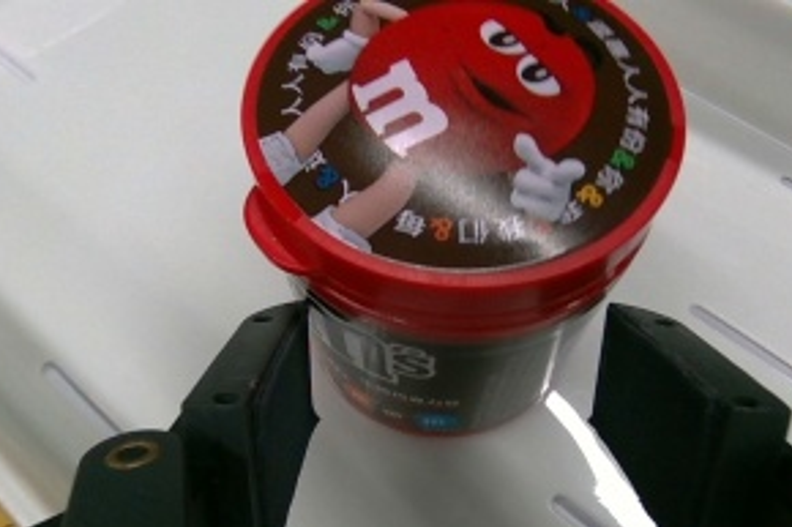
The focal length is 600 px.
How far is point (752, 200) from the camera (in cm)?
16.7
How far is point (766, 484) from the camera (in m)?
0.073
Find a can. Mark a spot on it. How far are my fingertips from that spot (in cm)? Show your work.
Where the fingertips would meet: at (450, 362), depth: about 11.2 cm
Can: at (465, 124), depth: about 9.3 cm
Forward = object depth - fingertip depth = 9.3 - 11.2 = -1.9 cm
Right of the fingertips: about 0.1 cm
Down from the fingertips: about -3.8 cm
Distance = sqrt(forward^2 + right^2 + down^2) = sqrt((-1.9)^2 + 0.1^2 + (-3.8)^2) = 4.2 cm
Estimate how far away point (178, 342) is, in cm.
15.0
